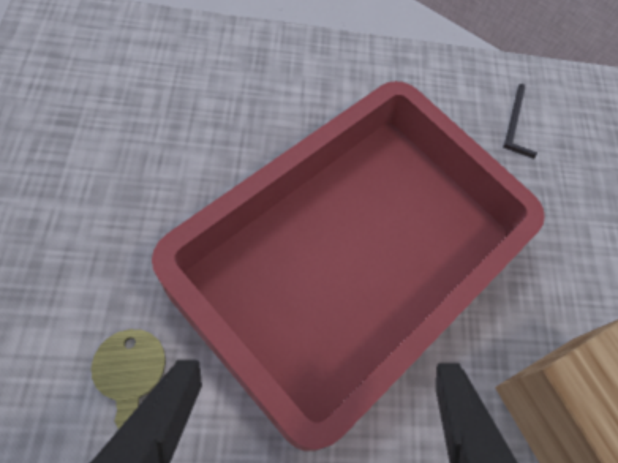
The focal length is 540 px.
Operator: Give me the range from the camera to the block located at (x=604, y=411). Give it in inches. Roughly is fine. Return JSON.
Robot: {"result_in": 6}
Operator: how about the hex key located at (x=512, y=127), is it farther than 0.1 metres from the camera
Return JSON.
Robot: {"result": true}
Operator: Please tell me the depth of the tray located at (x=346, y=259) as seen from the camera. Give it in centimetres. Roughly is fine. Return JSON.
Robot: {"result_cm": 22}
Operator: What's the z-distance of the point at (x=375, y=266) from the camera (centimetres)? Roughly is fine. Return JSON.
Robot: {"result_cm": 22}
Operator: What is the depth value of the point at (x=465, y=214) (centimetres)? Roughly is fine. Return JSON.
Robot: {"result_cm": 23}
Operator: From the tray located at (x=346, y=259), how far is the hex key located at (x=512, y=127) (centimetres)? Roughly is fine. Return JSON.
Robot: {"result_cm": 11}
